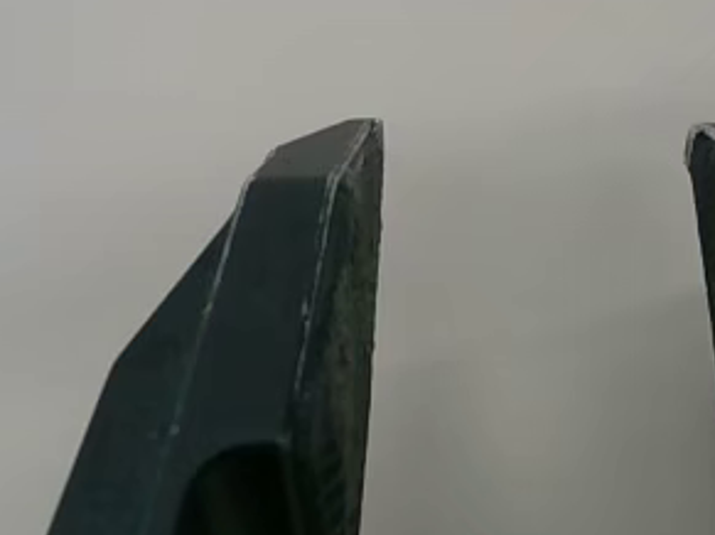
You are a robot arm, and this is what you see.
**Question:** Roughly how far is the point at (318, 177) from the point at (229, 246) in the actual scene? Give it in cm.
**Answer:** about 1.0cm

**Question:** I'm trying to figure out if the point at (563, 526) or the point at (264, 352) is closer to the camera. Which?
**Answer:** the point at (264, 352)

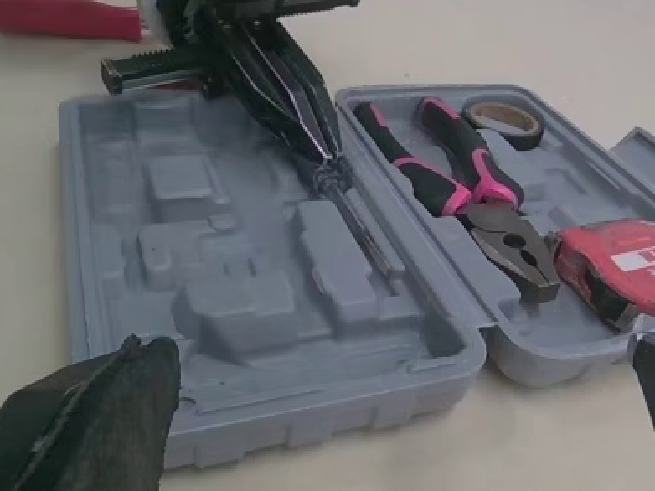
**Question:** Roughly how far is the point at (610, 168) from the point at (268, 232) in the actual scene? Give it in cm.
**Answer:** about 17.8cm

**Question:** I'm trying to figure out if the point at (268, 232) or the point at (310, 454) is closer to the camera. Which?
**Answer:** the point at (310, 454)

